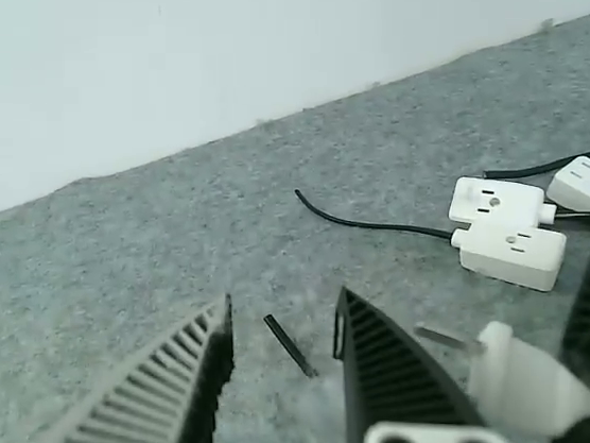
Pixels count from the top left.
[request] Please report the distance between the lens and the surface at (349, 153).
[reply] In this image, the depth of the surface at (349, 153) is roughly 392 millimetres.
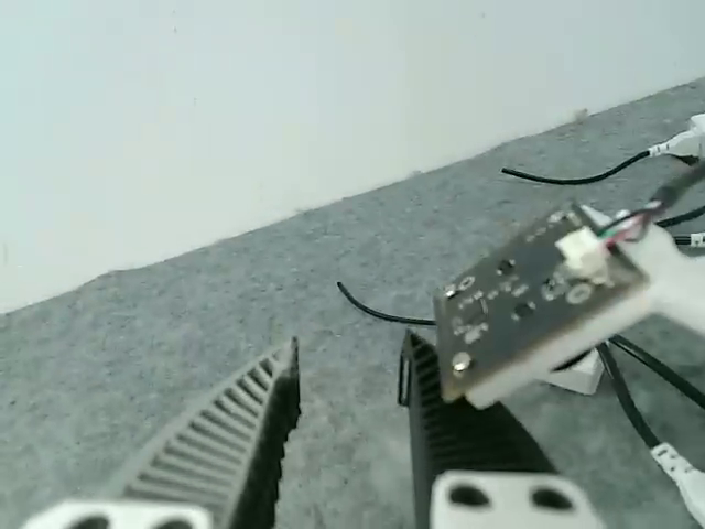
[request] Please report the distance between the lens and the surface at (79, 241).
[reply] In this image, the depth of the surface at (79, 241) is roughly 432 millimetres.
